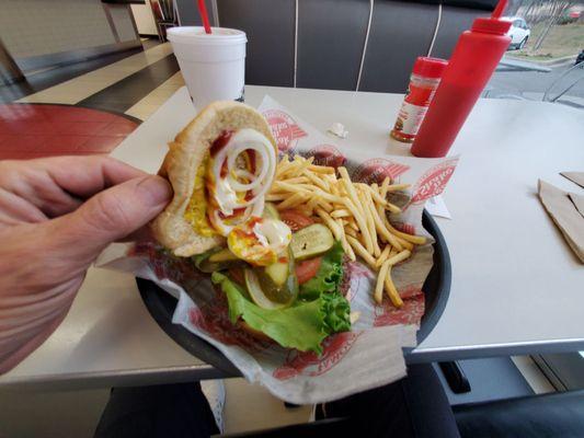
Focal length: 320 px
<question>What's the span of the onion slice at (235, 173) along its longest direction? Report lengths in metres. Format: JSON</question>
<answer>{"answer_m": 0.090}</answer>
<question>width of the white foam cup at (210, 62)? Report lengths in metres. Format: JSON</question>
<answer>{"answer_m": 0.101}</answer>
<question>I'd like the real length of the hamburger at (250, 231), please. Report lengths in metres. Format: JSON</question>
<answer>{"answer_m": 0.211}</answer>
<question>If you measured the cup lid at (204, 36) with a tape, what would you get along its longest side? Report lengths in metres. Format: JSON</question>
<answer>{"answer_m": 0.088}</answer>
